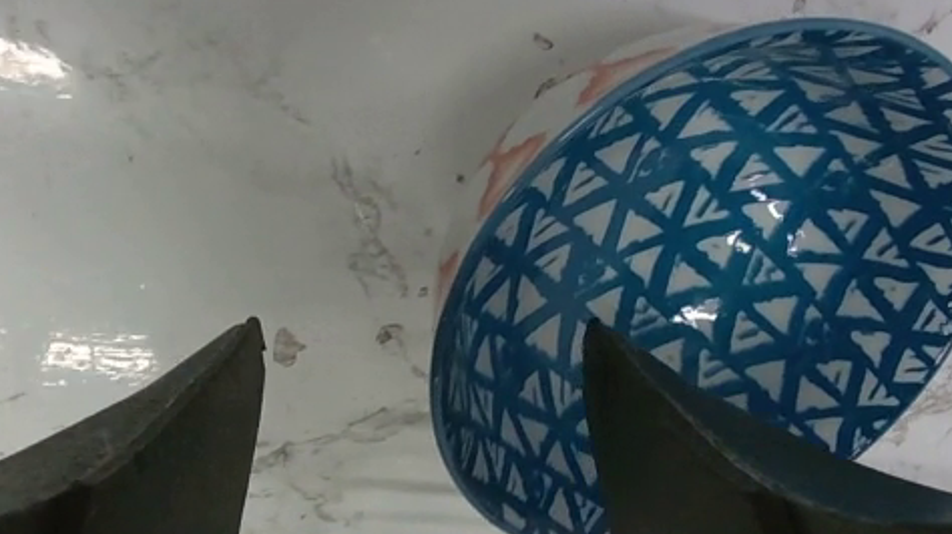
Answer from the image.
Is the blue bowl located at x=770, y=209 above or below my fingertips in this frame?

Above.

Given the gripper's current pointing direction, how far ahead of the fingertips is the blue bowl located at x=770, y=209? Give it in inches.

Roughly 2 inches.

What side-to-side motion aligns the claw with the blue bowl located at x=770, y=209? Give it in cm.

8 centimeters to the right.

